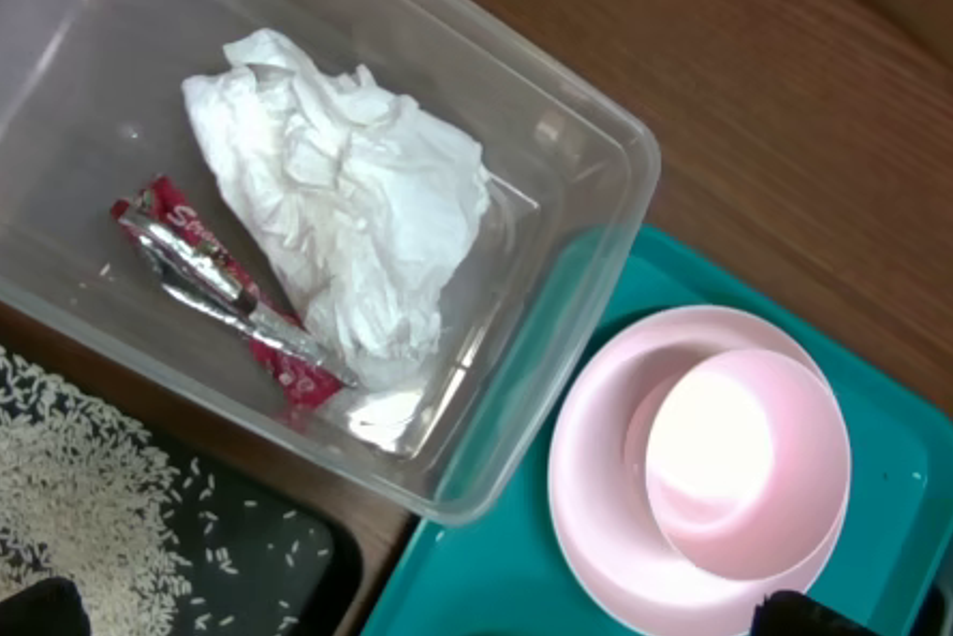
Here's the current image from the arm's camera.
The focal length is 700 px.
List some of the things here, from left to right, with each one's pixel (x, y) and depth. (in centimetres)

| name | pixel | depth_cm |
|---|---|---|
| red candy wrapper | [303, 383] | 34.1 |
| crumpled white tissue | [363, 203] | 32.1 |
| pink bowl | [748, 456] | 40.7 |

